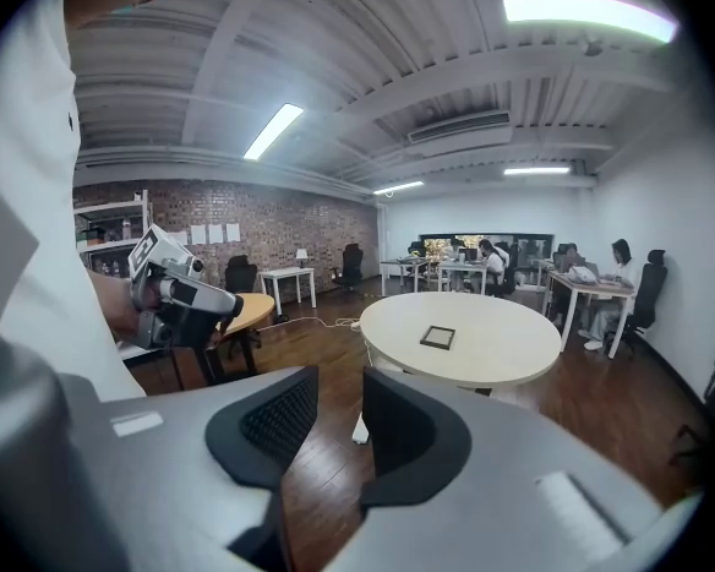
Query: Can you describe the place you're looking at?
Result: It's an open office with a dark wooden floor, a brick wall on the left and white walls elsewhere. A round pale table stands in the middle, and people are sitting at desks towards the back and right. Long lights hang from the high ceiling, and a hand holding a grey device is visible on the left.
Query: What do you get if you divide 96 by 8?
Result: It's 12.
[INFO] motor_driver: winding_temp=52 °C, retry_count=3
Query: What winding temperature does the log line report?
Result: 52 °C
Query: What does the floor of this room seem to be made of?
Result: The floor seems to be made of dark reddish-brown wood.
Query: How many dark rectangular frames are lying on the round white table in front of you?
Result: There is one dark rectangular frame on the round white table.
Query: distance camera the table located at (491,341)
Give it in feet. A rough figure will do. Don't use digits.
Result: Two feet
